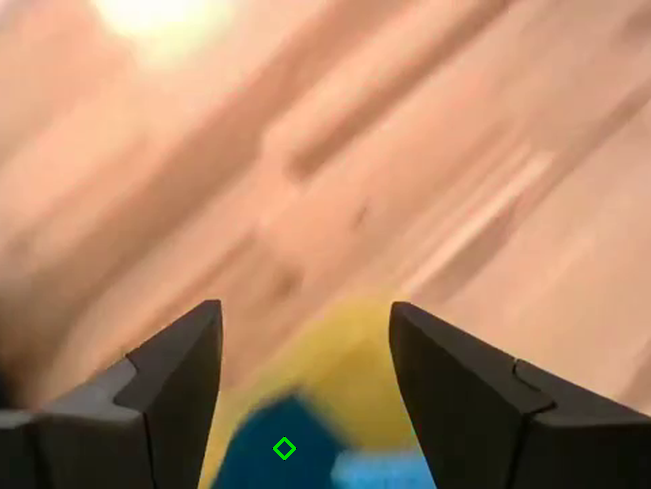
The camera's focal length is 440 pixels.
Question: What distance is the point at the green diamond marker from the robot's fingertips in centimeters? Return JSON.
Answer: {"result_cm": 14.4}

